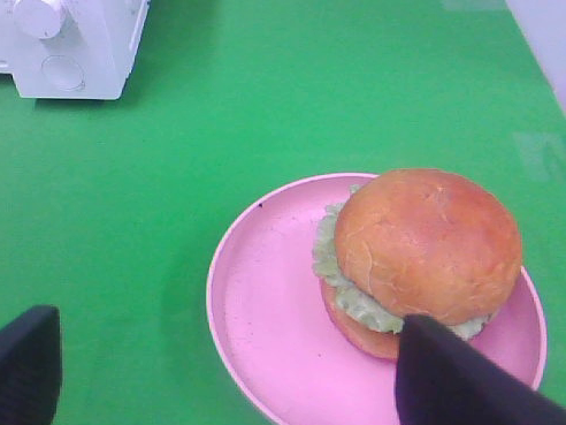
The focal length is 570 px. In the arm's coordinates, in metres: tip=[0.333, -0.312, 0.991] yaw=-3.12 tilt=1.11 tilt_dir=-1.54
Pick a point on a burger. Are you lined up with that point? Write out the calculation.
Burger: at (419, 262)
Where the gripper would land, going straight down: below the image
Gap right in the image ≈ 0.094 m
Gap up in the image ≈ 0.129 m
Image right, in the arm's axes = (cos(yaw), sin(yaw)) = (cos(-3.12), sin(-3.12)) = (-1.000, -0.022)
Image up, in the arm's axes = (-sin(yaw), cos(yaw)) = (0.022, -1.000)
Move = gap right · image right + gap up · image up = 0.094 · (-1.000, -0.022) + 0.129 · (0.022, -1.000) = (-0.091, -0.131) m
New position = tip + move = (0.333, -0.312) + (-0.091, -0.131) = (0.242, -0.443) m
Distance to move = √((-0.091)² + (-0.131)²) = 0.160 m
Lined up (within 0.02 m)? 0.160 ≥ 0.02, so no
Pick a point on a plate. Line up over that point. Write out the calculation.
Plate: at (269, 326)
Where the gripper would land, going straight down: below the image
Gap right in the image ≈ 0.020 m
Gap up in the image ≈ 0.142 m
Image right, in the arm's axes = (cos(yaw), sin(yaw)) = (cos(-3.12), sin(-3.12)) = (-1.000, -0.022)
Image up, in the arm's axes = (-sin(yaw), cos(yaw)) = (0.022, -1.000)
Move = gap right · image right + gap up · image up = 0.020 · (-1.000, -0.022) + 0.142 · (0.022, -1.000) = (-0.017, -0.142) m
New position = tip + move = (0.333, -0.312) + (-0.017, -0.142) = (0.316, -0.454) m
Distance to move = √((-0.017)² + (-0.142)²) = 0.143 m
Lined up to begin with (within 0.02 m)? 0.143 ≥ 0.02, so no
